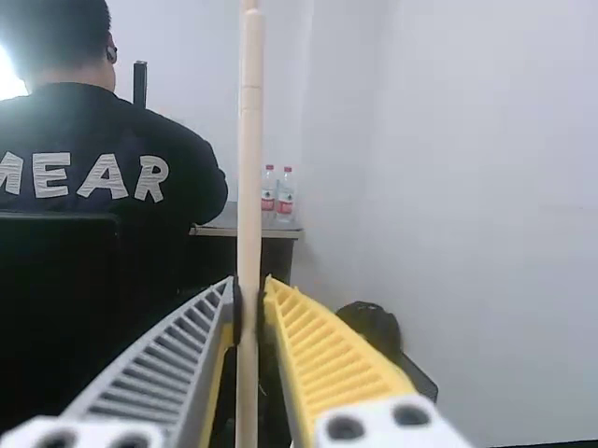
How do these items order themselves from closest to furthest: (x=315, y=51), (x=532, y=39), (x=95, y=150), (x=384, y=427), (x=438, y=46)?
1. (x=384, y=427)
2. (x=95, y=150)
3. (x=532, y=39)
4. (x=438, y=46)
5. (x=315, y=51)

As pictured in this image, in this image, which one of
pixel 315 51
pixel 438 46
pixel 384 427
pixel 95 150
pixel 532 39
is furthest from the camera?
pixel 315 51

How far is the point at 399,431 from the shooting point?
0.07 metres

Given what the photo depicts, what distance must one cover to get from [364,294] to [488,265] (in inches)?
18.53

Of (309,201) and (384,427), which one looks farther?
(309,201)

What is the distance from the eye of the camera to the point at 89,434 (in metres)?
0.07

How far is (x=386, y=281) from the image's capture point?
3.781 feet

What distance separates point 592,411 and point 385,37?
37.96 inches

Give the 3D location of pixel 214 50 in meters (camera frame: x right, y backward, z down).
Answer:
(-0.256, -1.481, -0.581)

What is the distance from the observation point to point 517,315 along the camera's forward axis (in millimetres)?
768

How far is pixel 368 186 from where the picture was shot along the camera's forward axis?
1.23 meters

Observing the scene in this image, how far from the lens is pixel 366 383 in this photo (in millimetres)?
89

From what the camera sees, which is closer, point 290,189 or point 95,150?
point 95,150

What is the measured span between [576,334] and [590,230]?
16.5cm

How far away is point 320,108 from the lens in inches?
58.43

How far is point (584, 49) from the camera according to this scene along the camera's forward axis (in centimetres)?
65.6

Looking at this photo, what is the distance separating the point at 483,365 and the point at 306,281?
793 mm

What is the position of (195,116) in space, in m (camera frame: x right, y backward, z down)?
(-0.322, -1.483, -0.355)

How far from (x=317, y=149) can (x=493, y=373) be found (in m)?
0.91

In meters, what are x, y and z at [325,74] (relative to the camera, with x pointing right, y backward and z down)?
(0.129, -1.462, -0.494)

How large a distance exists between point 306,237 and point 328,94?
1.660ft

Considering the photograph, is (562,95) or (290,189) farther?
(290,189)

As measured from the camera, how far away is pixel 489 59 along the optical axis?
0.83m
